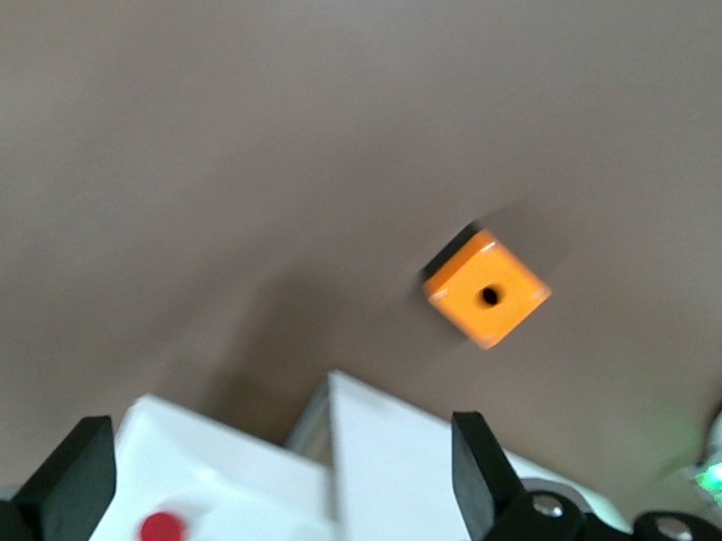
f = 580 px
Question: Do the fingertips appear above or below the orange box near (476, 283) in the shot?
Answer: Below.

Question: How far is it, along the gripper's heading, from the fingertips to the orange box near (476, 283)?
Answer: 34.0 centimeters.

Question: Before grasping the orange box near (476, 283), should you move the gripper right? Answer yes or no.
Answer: Yes.

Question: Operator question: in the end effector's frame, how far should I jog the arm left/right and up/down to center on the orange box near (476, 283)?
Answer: 15.2 centimeters to the right, then 4.0 centimeters down.

